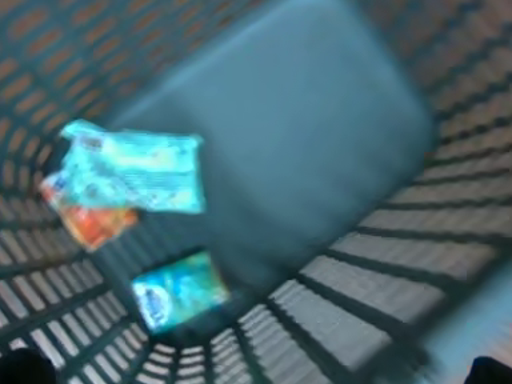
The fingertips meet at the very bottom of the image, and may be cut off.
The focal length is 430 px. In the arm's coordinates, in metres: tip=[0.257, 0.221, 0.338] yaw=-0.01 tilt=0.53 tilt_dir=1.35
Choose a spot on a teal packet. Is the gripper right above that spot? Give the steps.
Teal packet: pixel (180, 290)
Where the gripper would land: (213, 280)
Gap right in the image ≈ -0.028 m
Gap up in the image ≈ -0.007 m
Image right, in the arm's axes = (cos(yaw), sin(yaw)) = (cos(-0.01), sin(-0.01)) = (1.000, -0.010)
Image up, in the arm's axes = (-sin(yaw), cos(yaw)) = (0.010, 1.000)
Move = gap right · image right + gap up · image up = -0.028 · (1.000, -0.010) + (-0.007) · (0.010, 1.000) = (-0.028, -0.007) m
Goal = tip + move = (0.257, 0.221) + (-0.028, -0.007) = (0.229, 0.214) m
Distance to move = √((-0.028)² + (-0.007)²) = 0.029 m
Lined up (within 0.02 m)? 0.029 ≥ 0.02, so no
